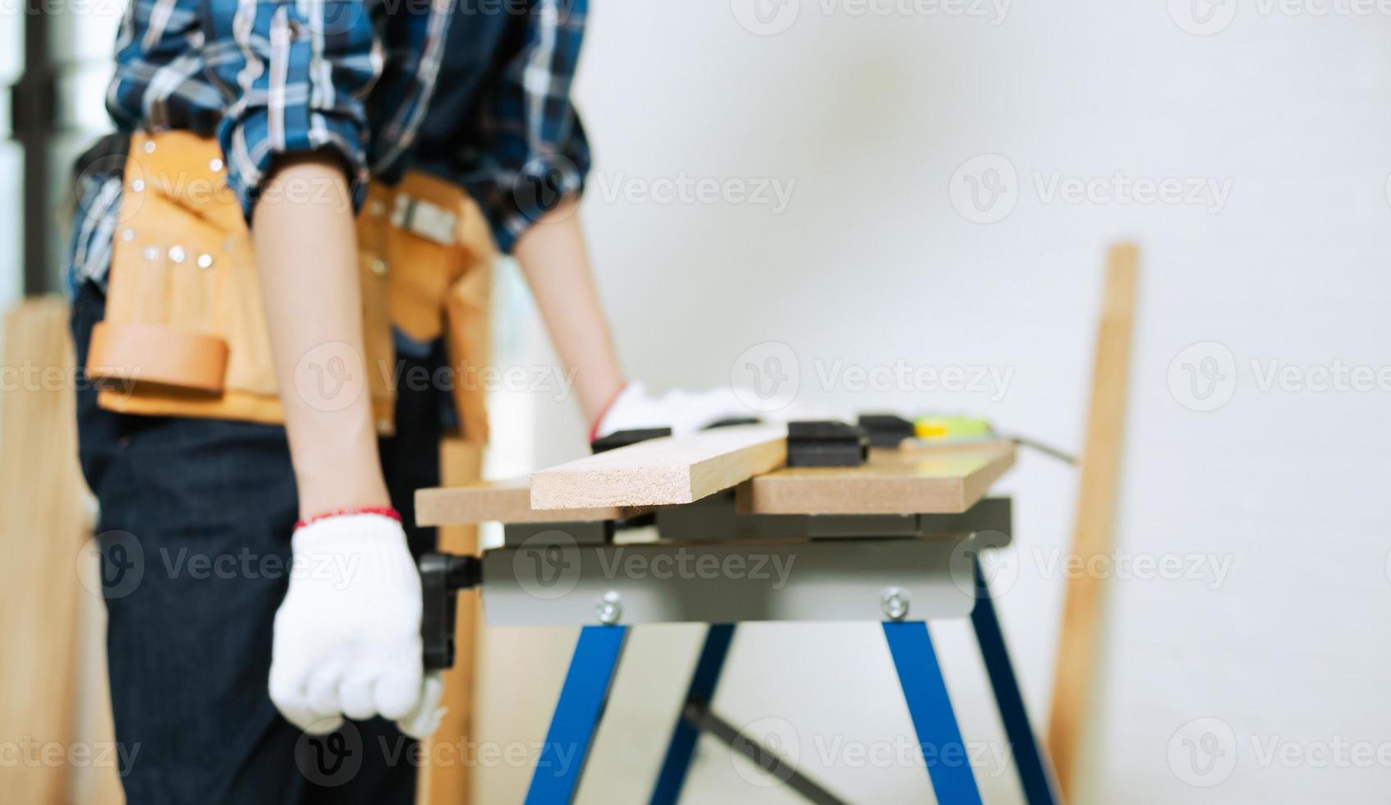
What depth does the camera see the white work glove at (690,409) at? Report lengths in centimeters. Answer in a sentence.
From the lens, the white work glove at (690,409) is about 171.1 cm away.
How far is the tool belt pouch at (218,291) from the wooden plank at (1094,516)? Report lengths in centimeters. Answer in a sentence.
The actual distance between the tool belt pouch at (218,291) and the wooden plank at (1094,516) is close to 152.9 cm.
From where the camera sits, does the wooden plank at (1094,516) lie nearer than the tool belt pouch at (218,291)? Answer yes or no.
no
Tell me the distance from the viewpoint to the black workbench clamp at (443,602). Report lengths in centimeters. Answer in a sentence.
The range from the camera to the black workbench clamp at (443,602) is 134.4 cm.
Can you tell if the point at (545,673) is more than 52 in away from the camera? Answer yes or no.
yes
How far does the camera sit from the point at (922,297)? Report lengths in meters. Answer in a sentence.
Looking through the camera, the point at (922,297) is about 2.617 m away.
